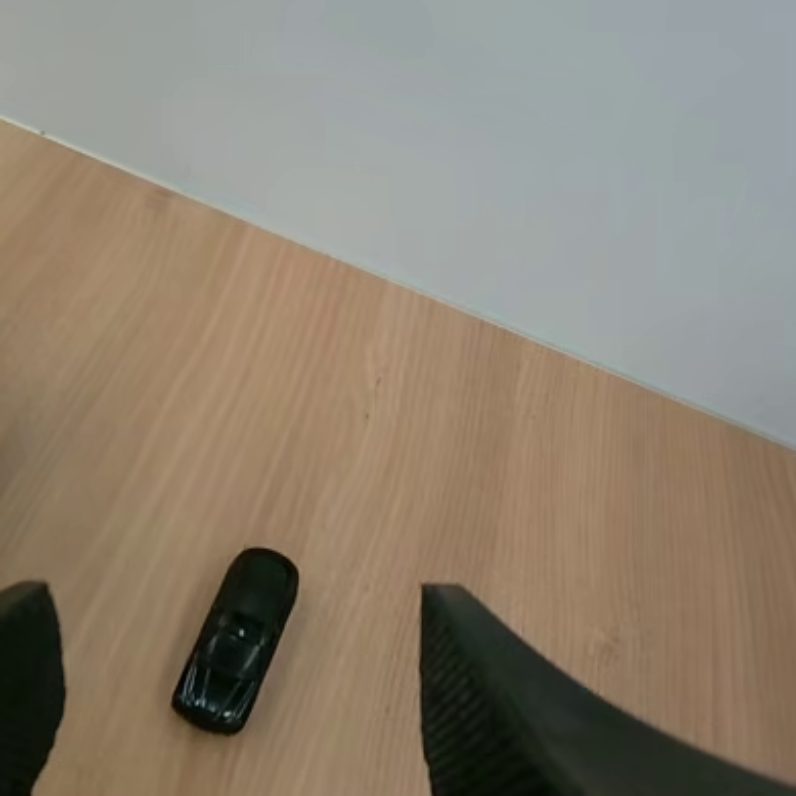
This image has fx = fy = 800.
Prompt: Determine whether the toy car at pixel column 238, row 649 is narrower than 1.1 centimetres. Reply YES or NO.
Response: NO.

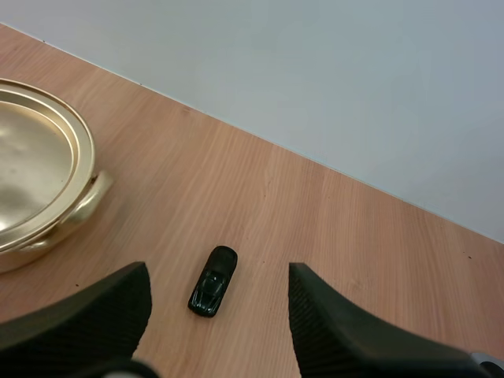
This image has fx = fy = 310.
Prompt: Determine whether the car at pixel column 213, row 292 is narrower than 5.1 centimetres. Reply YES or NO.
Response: YES.

